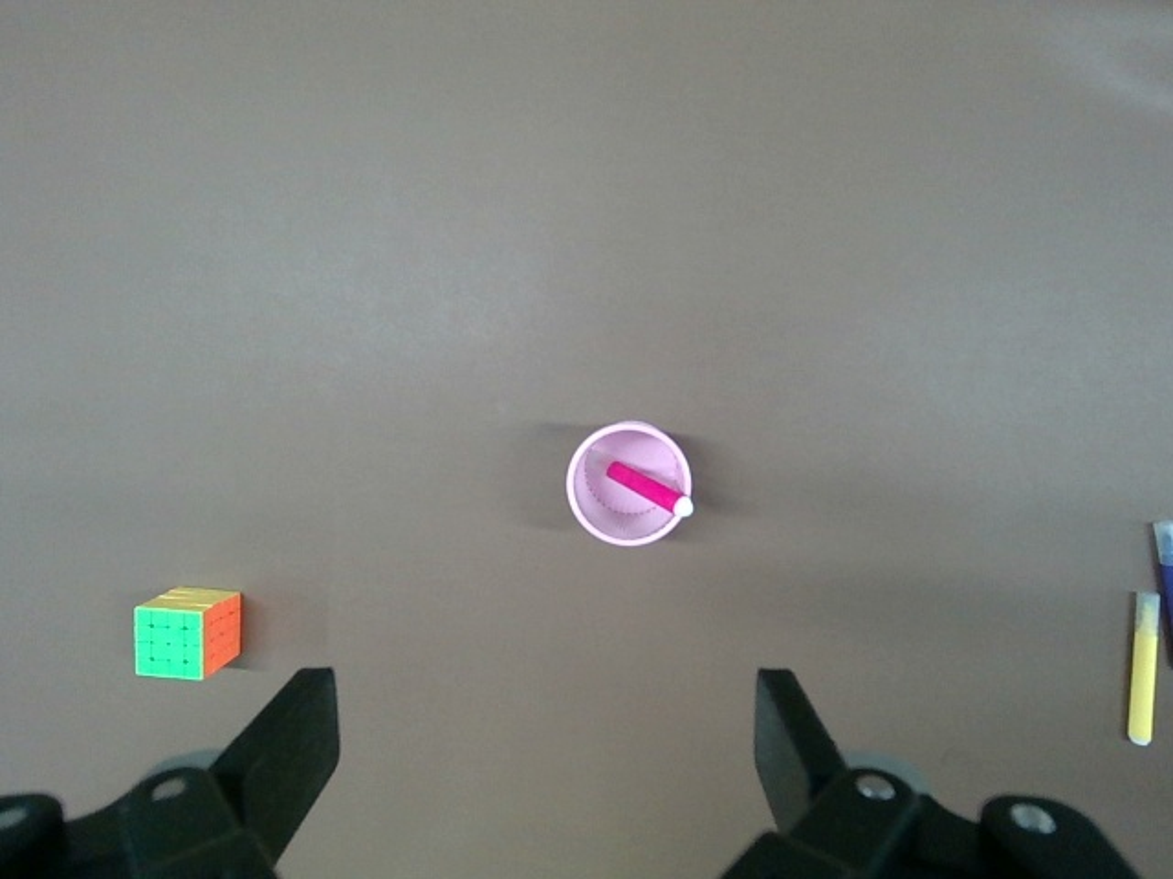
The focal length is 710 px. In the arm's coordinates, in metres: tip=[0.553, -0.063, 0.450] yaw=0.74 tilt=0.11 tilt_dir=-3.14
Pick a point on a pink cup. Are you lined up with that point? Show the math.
Pink cup: at (620, 517)
Going straight down, the gripper lands at: (622, 511)
Offset right in the image ≈ -0.002 m
Offset up in the image ≈ -0.004 m
Image right, in the arm's axes = (cos(yaw), sin(yaw)) = (cos(0.74), sin(0.74)) = (0.738, 0.674)
Image up, in the arm's axes = (-sin(yaw), cos(yaw)) = (-0.674, 0.738)
Move = offset right × image right + offset up × image up = -0.002 × (0.738, 0.674) + (-0.004) × (-0.674, 0.738) = (0.001, -0.004) m
New position = tip + move = (0.553, -0.063) + (0.001, -0.004) = (0.554, -0.067) m
Distance to move = √(0.001² + (-0.004)²) = 0.004 m
Lined up (within 0.02 m)? 0.004 < 0.02, so yes
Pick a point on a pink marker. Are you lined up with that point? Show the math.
Pink marker: at (646, 486)
Going straight down, the gripper lands at: (622, 511)
Offset right in the image ≈ 0.021 m
Offset up in the image ≈ 0.026 m
Image right, in the arm's axes = (cos(yaw), sin(yaw)) = (cos(0.74), sin(0.74)) = (0.738, 0.674)
Image up, in the arm's axes = (-sin(yaw), cos(yaw)) = (-0.674, 0.738)
Move = offset right × image right + offset up × image up = 0.021 × (0.738, 0.674) + 0.026 × (-0.674, 0.738) = (-0.002, 0.033) m
New position = tip + move = (0.553, -0.063) + (-0.002, 0.033) = (0.551, -0.030) m
Distance to move = √((-0.002)² + 0.033²) = 0.033 m
Lined up (within 0.02 m)? 0.033 ≥ 0.02, so no
